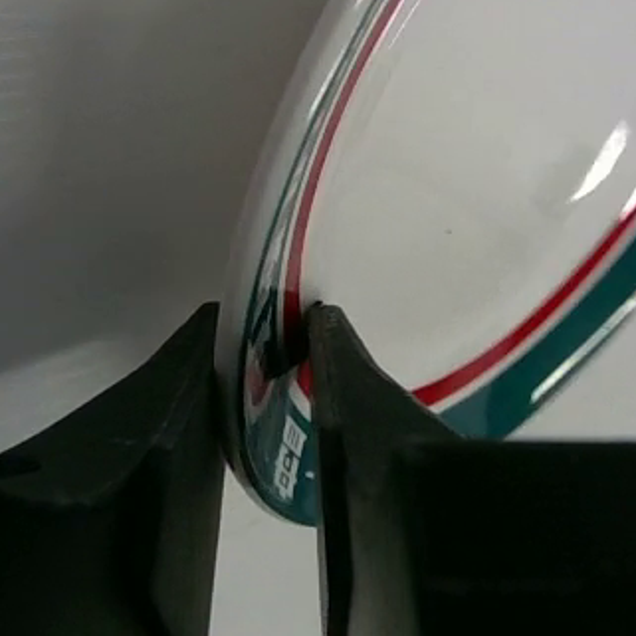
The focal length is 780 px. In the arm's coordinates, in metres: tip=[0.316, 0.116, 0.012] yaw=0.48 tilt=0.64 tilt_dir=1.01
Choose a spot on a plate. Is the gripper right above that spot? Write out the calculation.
Plate: pixel (581, 8)
Where the gripper would land: (268, 323)
Gap right in the image: about 0.083 m
Gap up in the image: about 0.046 m
Image right, in the arm's axes = (cos(yaw), sin(yaw)) = (cos(0.48), sin(0.48)) = (0.887, 0.462)
Image up, in the arm's axes = (-sin(yaw), cos(yaw)) = (-0.462, 0.887)
Move = gap right * image right + gap up * image up = 0.083 * (0.887, 0.462) + 0.046 * (-0.462, 0.887) = (0.052, 0.079) m
Goal = tip + move = (0.316, 0.116) + (0.052, 0.079) = (0.368, 0.195) m
Distance to move = sqrt(0.052^2 + 0.079^2) = 0.095 m
Lined up (within 0.02 m)? 0.095 >= 0.02, so no
